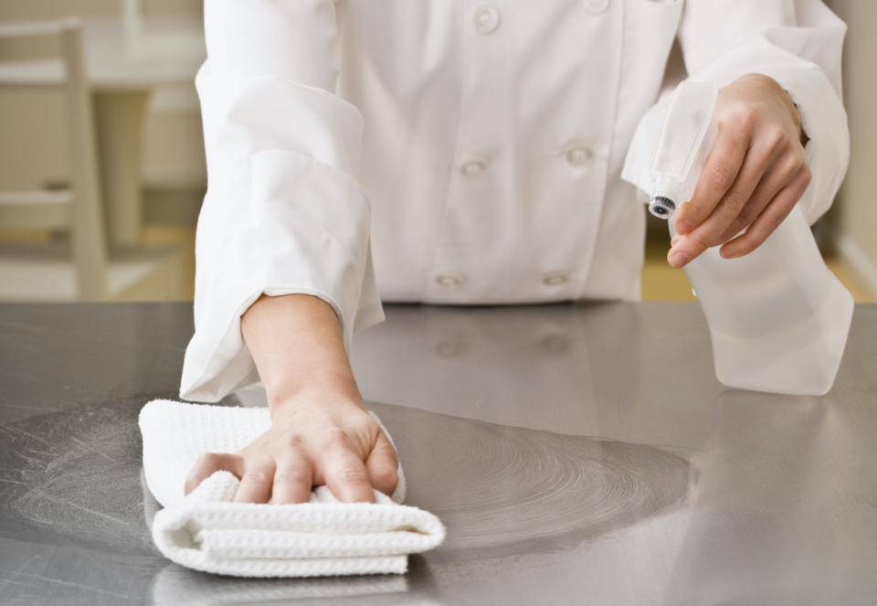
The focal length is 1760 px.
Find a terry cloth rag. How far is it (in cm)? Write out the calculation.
Position in the image: (266, 526)
Edge pixels: (145, 462), (425, 550)
Size in pixels = sqrt((425 - 145)^2 + (550 - 462)^2) = 294 px
Actual size: about 14.9 cm
Distance from the camera = focal length * actual size / size in pixels = 1760 * 14.9 / 294 = 89.2 cm
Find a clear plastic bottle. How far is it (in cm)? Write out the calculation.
Position in the image: (759, 285)
Edge pixels: (669, 110), (814, 392)
Size in pixels = sqrt((814 - 669)^2 + (392 - 110)^2) = 317 px
Actual size: about 22.5 cm
Distance from the camera = focal length * actual size / size in pixels = 1760 * 22.5 / 317 = 124.9 cm
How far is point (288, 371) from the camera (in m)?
1.02
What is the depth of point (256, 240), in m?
1.07
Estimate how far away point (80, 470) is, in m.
1.05
